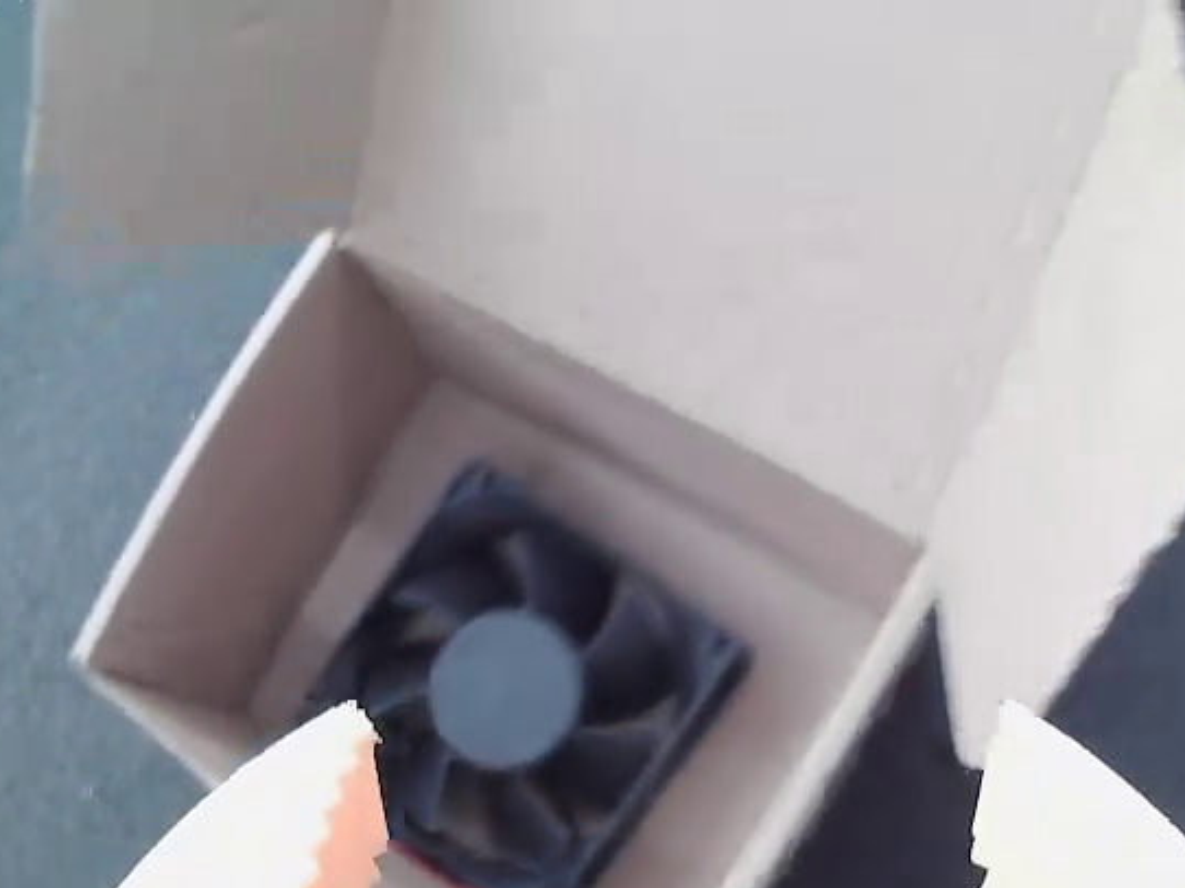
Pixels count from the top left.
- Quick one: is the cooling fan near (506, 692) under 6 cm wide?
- No
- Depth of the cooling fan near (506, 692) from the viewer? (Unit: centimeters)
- Approx. 30.7 cm
